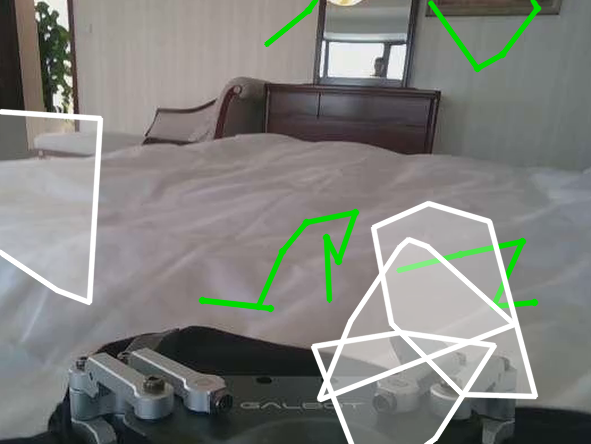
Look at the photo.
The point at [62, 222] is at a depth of 1.5 ft.
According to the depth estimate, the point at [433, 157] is 4.5 ft from the camera.
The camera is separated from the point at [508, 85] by 10.3 ft.
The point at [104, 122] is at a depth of 13.6 ft.
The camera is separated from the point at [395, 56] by 10.8 ft.
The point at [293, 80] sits 11.6 ft from the camera.
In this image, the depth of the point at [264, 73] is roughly 11.8 ft.
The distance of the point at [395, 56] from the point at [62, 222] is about 10.6 ft.
